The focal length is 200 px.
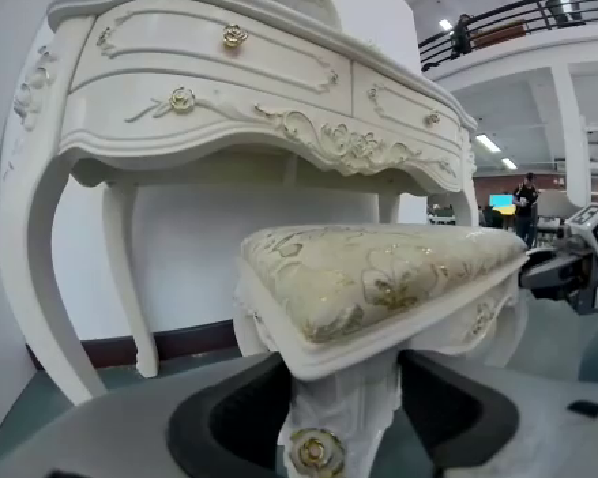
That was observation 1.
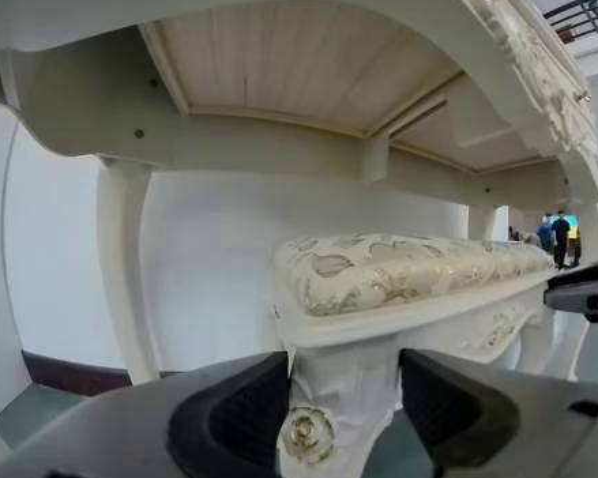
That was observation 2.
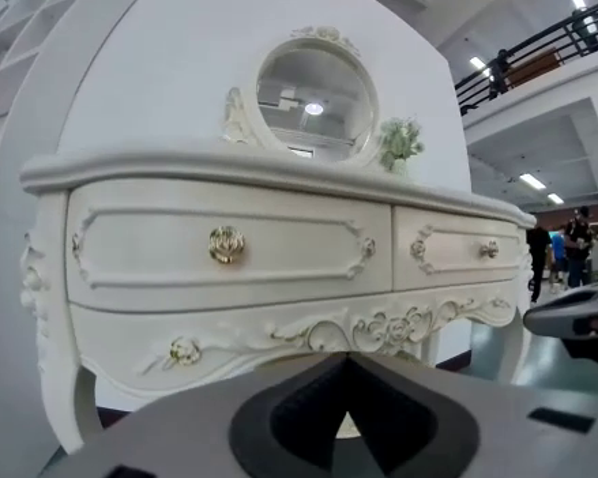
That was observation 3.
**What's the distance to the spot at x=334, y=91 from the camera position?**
70.7 cm

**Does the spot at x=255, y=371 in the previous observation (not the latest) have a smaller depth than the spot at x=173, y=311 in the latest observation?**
Yes

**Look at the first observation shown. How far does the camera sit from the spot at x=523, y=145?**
282.0 cm

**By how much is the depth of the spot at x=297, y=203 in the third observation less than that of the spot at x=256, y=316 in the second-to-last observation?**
23.2 cm

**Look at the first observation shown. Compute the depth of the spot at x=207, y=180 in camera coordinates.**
51.2 cm

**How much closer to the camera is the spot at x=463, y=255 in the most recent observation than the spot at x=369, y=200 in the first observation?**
57.1 cm

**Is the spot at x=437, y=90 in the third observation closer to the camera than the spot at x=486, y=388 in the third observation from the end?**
No

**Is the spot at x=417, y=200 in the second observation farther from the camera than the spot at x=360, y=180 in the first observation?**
No

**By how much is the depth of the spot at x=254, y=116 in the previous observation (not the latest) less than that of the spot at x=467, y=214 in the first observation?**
17.4 cm

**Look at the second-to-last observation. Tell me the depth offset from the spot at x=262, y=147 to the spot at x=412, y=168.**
8.2 cm

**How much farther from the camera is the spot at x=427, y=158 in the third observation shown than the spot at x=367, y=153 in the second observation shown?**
41.9 cm

